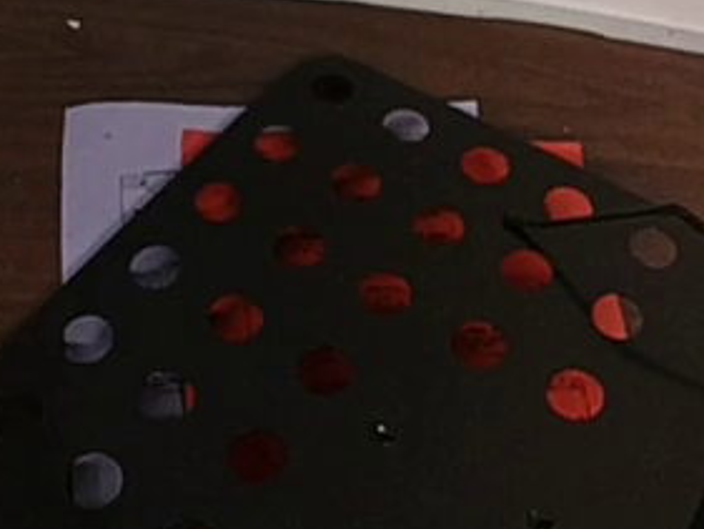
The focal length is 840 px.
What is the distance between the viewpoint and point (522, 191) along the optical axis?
0.374 metres

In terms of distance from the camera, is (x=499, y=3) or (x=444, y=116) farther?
(x=499, y=3)

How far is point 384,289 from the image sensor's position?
0.343 meters

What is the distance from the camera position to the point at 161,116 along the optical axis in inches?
15.44

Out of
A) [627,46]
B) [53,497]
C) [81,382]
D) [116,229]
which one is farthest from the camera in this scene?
[627,46]

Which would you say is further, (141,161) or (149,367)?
(141,161)

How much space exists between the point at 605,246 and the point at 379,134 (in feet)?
0.385

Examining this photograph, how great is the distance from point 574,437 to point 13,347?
22.1 cm

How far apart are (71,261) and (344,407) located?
0.135 metres

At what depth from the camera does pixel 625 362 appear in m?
0.320

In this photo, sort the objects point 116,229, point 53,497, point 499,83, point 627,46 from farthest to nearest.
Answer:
point 627,46 > point 499,83 > point 116,229 > point 53,497

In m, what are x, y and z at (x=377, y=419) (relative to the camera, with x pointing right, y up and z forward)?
(0.009, -0.057, 0.307)

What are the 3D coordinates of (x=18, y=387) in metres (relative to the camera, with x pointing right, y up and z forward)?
(-0.130, -0.049, 0.312)

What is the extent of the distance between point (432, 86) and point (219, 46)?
0.115m

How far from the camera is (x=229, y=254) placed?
1.152 feet

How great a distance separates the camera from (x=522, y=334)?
0.330 m

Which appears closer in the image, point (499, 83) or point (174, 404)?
point (174, 404)

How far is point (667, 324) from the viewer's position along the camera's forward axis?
33.0 centimetres

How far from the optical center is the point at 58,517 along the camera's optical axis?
28.2 cm

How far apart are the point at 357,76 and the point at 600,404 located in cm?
20.4

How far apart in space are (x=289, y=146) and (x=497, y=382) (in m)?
0.150

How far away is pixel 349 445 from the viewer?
0.991ft

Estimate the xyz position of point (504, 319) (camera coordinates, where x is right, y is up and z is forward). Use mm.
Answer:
(61, -22, 334)
